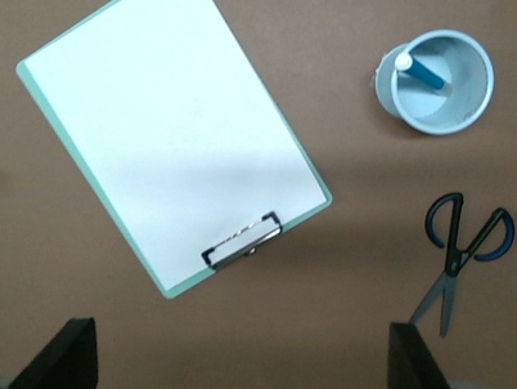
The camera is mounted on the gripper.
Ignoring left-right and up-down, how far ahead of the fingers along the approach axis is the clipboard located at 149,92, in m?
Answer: 0.387 meters
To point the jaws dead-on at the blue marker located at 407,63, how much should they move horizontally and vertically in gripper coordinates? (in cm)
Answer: right 11.8 centimeters and up 10.4 centimeters
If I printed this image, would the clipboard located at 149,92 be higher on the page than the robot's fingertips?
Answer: yes
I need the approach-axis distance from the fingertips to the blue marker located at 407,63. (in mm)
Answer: 259 millimeters
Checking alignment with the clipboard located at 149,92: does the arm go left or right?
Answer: left
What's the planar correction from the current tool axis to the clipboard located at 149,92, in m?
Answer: left 0.126 meters and up 0.081 meters
